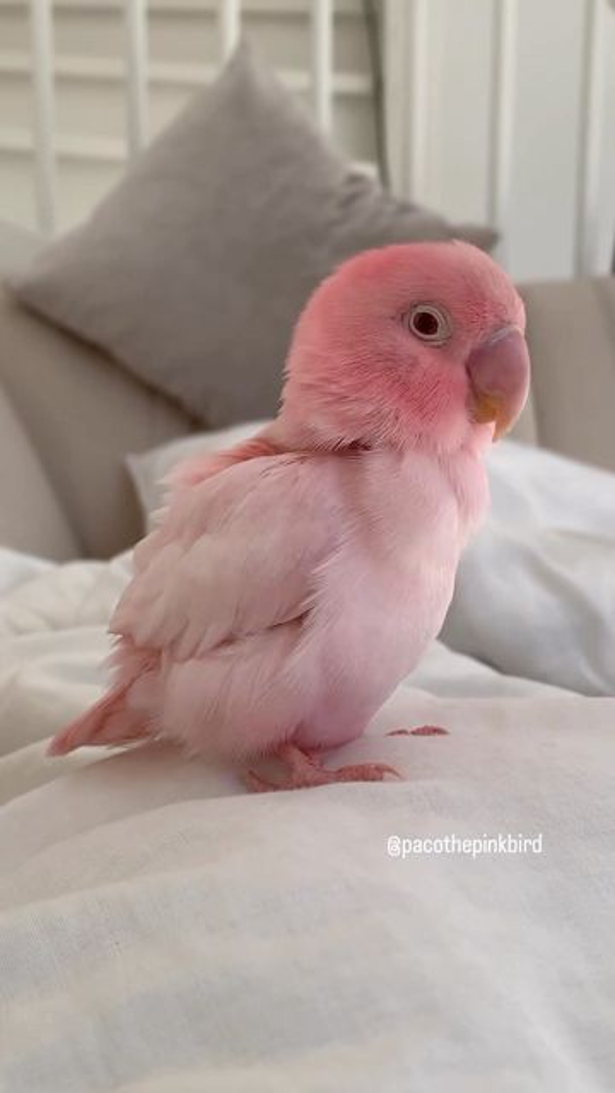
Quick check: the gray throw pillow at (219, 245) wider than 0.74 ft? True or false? true
